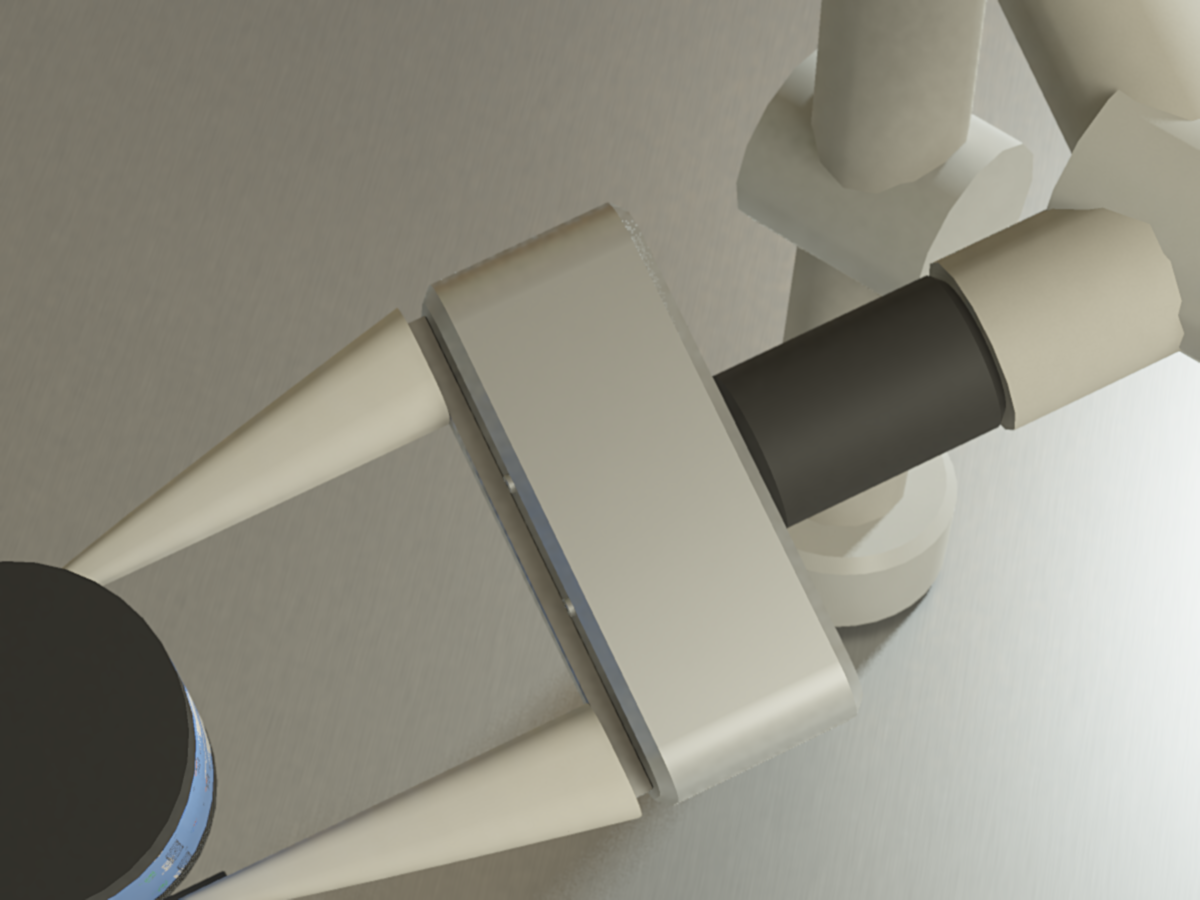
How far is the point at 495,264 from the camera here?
1037 millimetres

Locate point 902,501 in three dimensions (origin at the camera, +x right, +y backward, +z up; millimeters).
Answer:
(100, -1371, -17)

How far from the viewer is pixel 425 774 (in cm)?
132.8

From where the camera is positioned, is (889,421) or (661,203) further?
(661,203)

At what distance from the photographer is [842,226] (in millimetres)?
1252

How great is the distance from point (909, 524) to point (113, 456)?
0.887 feet

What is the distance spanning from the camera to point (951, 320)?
1.040 metres

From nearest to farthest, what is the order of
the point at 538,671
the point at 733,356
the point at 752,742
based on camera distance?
the point at 752,742 < the point at 538,671 < the point at 733,356

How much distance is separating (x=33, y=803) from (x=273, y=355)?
1.871 feet

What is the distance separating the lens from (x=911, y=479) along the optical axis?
137.8 cm

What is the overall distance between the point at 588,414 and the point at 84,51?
1.828ft

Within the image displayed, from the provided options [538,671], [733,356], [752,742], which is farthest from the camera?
[733,356]

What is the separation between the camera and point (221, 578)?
1375 millimetres

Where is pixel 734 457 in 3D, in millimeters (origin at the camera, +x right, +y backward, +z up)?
(33, -1029, -2)

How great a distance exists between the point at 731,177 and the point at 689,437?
495 mm

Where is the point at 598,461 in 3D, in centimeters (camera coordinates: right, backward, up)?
(0.0, -102.6, -0.3)

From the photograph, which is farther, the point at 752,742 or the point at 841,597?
the point at 841,597

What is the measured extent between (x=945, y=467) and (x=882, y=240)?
15.7cm

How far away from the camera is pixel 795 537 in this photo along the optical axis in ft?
4.454

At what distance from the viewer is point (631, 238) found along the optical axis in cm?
103.5

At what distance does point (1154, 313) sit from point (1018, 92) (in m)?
0.519

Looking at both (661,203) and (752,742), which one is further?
(661,203)

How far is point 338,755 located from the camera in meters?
1.331
